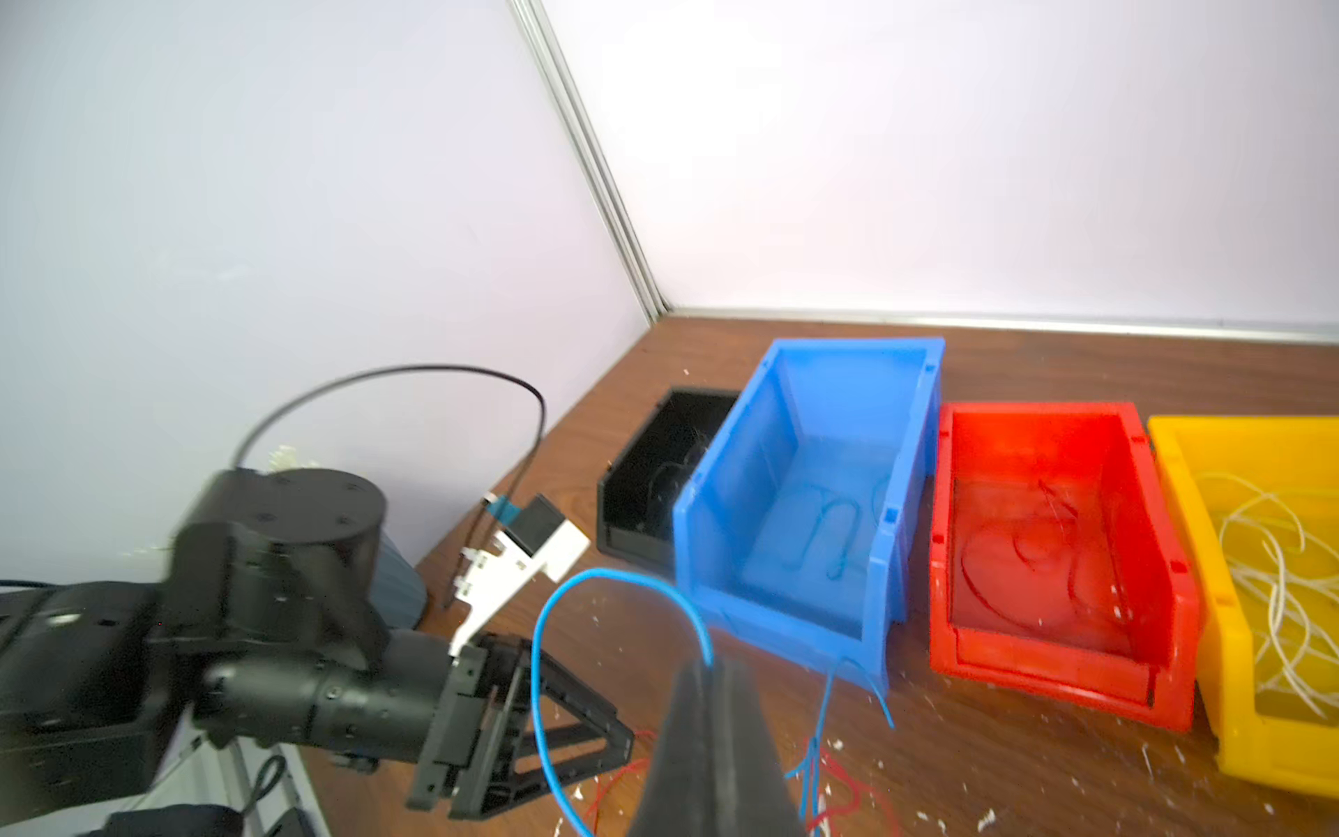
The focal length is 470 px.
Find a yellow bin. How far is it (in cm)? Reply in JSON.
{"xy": [1224, 460], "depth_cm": 29.8}
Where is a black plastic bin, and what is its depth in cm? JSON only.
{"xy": [648, 475], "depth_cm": 52.1}
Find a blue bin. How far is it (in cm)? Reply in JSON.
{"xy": [797, 507], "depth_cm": 45.9}
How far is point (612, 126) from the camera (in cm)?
69.7
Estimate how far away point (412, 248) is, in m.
0.586
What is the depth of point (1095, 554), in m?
0.336
